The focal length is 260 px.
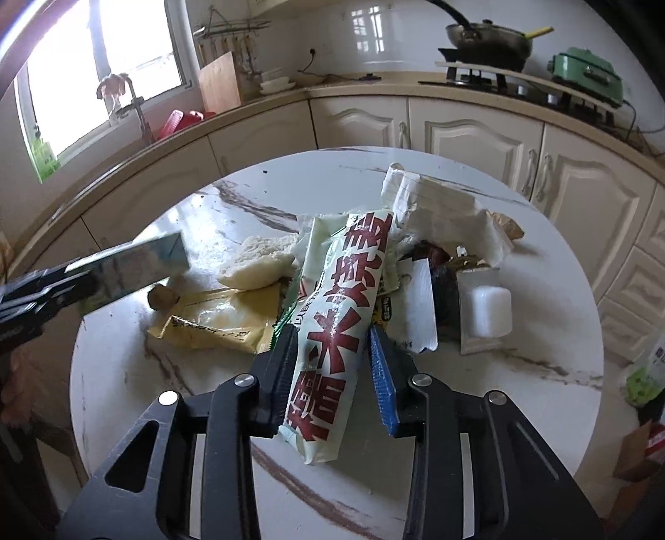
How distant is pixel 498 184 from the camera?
266 mm

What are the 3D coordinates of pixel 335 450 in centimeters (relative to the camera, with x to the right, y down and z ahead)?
(0.2, 7.7, 8.8)

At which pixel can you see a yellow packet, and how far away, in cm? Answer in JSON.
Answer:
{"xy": [220, 320], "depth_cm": 16.9}

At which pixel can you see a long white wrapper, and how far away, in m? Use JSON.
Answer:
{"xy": [333, 324], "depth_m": 0.108}

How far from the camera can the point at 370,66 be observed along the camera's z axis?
3.513 feet

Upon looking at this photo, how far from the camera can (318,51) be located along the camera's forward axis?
1.145 m

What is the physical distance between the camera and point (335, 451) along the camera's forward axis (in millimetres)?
88

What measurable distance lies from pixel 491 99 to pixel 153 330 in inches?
31.52

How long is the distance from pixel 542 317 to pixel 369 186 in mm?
237

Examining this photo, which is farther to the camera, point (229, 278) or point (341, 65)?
point (341, 65)

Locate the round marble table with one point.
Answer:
(125,395)

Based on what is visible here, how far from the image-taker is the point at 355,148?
0.413m

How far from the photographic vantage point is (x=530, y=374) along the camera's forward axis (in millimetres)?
108

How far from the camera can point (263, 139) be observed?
2.514ft

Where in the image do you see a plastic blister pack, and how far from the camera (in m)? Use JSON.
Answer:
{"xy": [486, 312], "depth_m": 0.118}

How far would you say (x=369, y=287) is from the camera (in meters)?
0.117

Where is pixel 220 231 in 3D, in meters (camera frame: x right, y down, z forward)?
(-0.129, -0.043, 0.282)

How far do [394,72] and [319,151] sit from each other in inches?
41.76

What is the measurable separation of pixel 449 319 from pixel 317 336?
8.7 cm

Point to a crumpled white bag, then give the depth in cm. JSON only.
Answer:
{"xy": [441, 208], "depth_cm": 13.4}

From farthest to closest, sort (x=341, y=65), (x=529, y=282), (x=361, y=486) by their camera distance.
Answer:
(x=341, y=65), (x=529, y=282), (x=361, y=486)

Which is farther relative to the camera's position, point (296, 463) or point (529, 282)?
point (529, 282)
